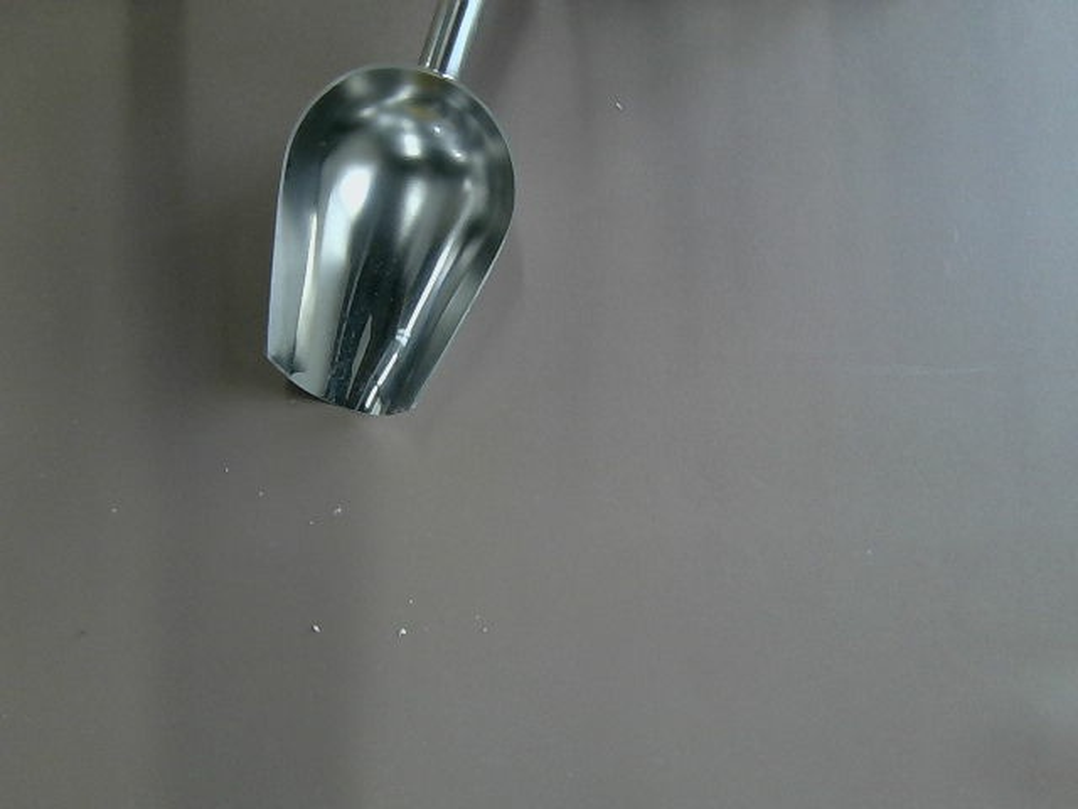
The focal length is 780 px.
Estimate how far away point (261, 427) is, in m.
0.357
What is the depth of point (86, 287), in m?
0.354
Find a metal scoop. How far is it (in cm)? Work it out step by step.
Position in the image: (391, 236)
Edges: (375, 415), (408, 68)
Apparent size = √((408 - 375)² + (415 - 68)²) = 349 px
Actual size ≈ 14.7 cm
Depth = focal length · actual size / apparent size = 780 · 14.7 / 349 = 32.9 cm
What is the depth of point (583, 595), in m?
0.363
